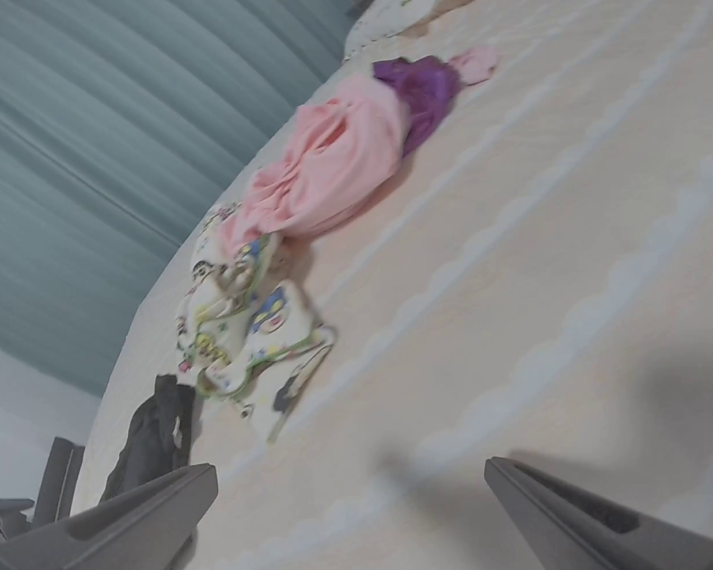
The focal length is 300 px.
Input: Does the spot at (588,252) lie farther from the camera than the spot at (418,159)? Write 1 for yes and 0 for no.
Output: 0
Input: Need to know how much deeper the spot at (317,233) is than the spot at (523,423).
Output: The additional distance from the camera to the spot at (317,233), beyond the spot at (523,423), is 207 millimetres.
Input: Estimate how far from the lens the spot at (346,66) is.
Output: The scene depth at the spot at (346,66) is 947 millimetres.
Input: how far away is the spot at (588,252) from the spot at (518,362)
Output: The segment joining the spot at (518,362) and the spot at (588,252) has a length of 63 millimetres.
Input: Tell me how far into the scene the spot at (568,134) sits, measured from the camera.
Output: Judging by eye, the spot at (568,134) is 166 millimetres from the camera.
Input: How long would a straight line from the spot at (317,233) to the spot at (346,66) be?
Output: The spot at (346,66) lies at a distance from the spot at (317,233) of about 970 millimetres.
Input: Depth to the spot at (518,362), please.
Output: The picture puts the spot at (518,362) at a depth of 116 millimetres.
